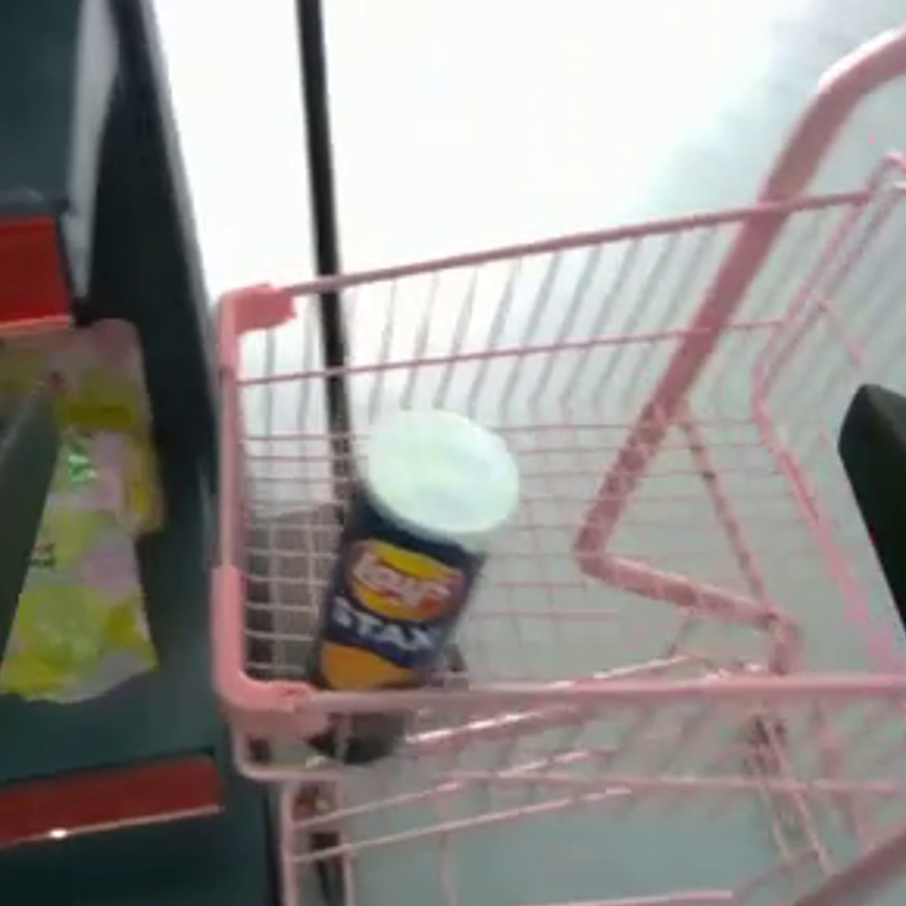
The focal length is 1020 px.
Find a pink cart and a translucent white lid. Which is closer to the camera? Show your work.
Pink cart: pixel (642, 816), depth: about 113.8 cm
Translucent white lid: pixel (442, 476), depth: about 41.9 cm
Comparison: 41.9 < 113.8
Closer to the camera: translucent white lid
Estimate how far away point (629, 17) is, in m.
2.52
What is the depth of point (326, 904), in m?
1.06
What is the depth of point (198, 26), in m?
2.25
